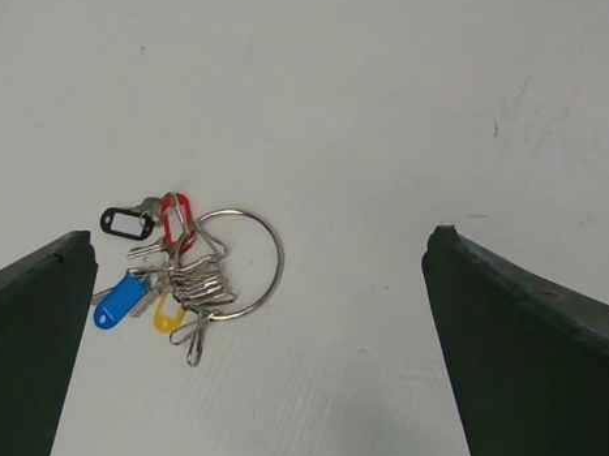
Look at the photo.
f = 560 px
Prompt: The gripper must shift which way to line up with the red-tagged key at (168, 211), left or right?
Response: left

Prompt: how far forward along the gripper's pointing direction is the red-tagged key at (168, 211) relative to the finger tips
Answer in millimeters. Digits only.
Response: 177

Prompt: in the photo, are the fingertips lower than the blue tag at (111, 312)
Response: no

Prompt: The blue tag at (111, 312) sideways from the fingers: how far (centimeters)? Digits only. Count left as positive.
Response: 11.3

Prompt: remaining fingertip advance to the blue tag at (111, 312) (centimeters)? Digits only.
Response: 10.6

